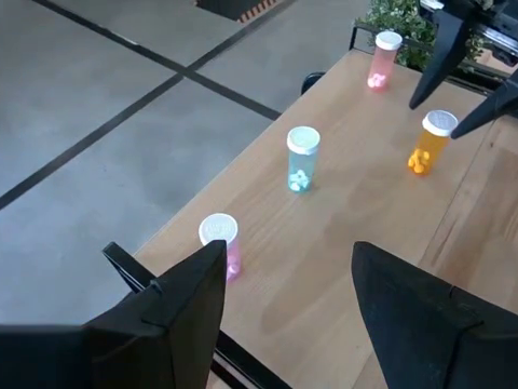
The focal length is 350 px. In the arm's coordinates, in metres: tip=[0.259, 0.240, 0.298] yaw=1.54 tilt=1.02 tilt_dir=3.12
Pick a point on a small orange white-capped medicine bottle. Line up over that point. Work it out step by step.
Small orange white-capped medicine bottle: pixel (440, 122)
Spot straight below the gripper: (287, 374)
Gap right in the picture ≈ 0.128 m
Gap up in the picture ≈ 0.164 m
Picture right, in the arm's axes = (cos(yaw), sin(yaw)) = (cos(1.54), sin(1.54)) = (0.031, 1.000)
Picture up, in the arm's axes = (-sin(yaw), cos(yaw)) = (-1.000, 0.031)
Move = gap right × picture right + gap up × picture up = 0.128 × (0.031, 1.000) + 0.164 × (-1.000, 0.031) = (-0.160, 0.133) m
Goal = tip + move = (0.259, 0.240) + (-0.160, 0.133) = (0.099, 0.373) m
Length of the move = √((-0.160)² + 0.133²) = 0.208 m
Already lined up (within 0.02 m)? 0.208 ≥ 0.02, so no
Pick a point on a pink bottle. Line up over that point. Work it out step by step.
Pink bottle: pixel (387, 39)
Spot straight below the gripper: (287, 374)
Gap right in the picture ≈ 0.121 m
Gap up in the picture ≈ 0.314 m
Picture right, in the arm's axes = (cos(yaw), sin(yaw)) = (cos(1.54), sin(1.54)) = (0.031, 1.000)
Picture up, in the arm's axes = (-sin(yaw), cos(yaw)) = (-1.000, 0.031)
Move = gap right × picture right + gap up × picture up = 0.121 × (0.031, 1.000) + 0.314 × (-1.000, 0.031) = (-0.310, 0.131) m
Goal = tip + move = (0.259, 0.240) + (-0.310, 0.131) = (-0.051, 0.371) m
Length of the move = √((-0.310)² + 0.131²) = 0.337 m
Already lined up (within 0.02 m)? 0.337 ≥ 0.02, so no
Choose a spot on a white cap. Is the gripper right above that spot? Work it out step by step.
White cap: pixel (303, 135)
Spot straight below the gripper: (287, 374)
Gap right in the picture ≈ 0.020 m
Gap up in the picture ≈ 0.167 m
Picture right, in the arm's axes = (cos(yaw), sin(yaw)) = (cos(1.54), sin(1.54)) = (0.031, 1.000)
Picture up, in the arm's axes = (-sin(yaw), cos(yaw)) = (-1.000, 0.031)
Move = gap right × picture right + gap up × picture up = 0.020 × (0.031, 1.000) + 0.167 × (-1.000, 0.031) = (-0.166, 0.025) m
Goal = tip + move = (0.259, 0.240) + (-0.166, 0.025) = (0.093, 0.265) m
Length of the move = √((-0.166)² + 0.025²) = 0.168 m
Lined up (within 0.02 m)? 0.168 ≥ 0.02, so no
